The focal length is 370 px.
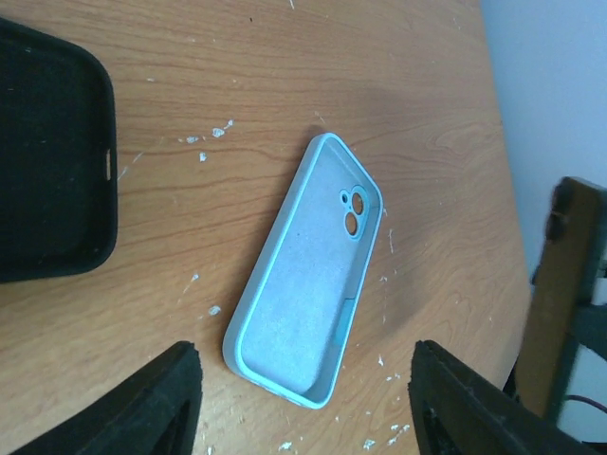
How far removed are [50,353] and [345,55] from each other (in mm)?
255

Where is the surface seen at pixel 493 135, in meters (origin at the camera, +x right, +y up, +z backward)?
(0.289, 0.140, -0.551)

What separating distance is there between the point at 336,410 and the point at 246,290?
4.07 inches

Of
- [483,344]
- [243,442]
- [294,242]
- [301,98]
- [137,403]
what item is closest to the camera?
[137,403]

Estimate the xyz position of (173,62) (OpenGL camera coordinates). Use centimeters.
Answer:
(-5.7, 7.5, -16.6)

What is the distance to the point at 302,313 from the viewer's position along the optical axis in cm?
20.6

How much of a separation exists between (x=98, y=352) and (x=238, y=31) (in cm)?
16.8

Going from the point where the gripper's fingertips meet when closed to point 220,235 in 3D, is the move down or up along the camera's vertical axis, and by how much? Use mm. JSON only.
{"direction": "up", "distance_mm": 32}

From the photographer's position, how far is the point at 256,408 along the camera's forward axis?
18.0 cm

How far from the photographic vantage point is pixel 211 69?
181mm

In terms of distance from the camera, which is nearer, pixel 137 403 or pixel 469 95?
pixel 137 403

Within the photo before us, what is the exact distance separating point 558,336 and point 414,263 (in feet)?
0.449

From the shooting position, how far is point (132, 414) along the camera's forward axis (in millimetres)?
60

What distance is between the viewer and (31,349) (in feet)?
0.385

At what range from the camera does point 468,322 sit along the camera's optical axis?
39.8 cm

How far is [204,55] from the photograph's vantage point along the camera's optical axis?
0.179m

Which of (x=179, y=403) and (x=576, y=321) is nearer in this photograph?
(x=179, y=403)

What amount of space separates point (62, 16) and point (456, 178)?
1.266ft

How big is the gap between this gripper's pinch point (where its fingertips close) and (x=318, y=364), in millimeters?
124

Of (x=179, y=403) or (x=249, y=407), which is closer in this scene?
(x=179, y=403)

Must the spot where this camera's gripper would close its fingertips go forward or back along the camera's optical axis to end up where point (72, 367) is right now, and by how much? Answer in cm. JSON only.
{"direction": "forward", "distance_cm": 3.0}

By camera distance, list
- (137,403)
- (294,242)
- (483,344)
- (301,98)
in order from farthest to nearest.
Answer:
1. (483,344)
2. (301,98)
3. (294,242)
4. (137,403)

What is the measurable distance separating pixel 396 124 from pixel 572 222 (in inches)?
6.63

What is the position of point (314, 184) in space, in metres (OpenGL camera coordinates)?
(0.008, 0.027, -0.226)

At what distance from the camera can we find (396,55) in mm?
336

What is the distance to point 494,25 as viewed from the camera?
0.611 metres

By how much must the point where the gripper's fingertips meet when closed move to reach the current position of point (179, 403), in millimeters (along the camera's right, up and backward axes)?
(-28, -3, 15)
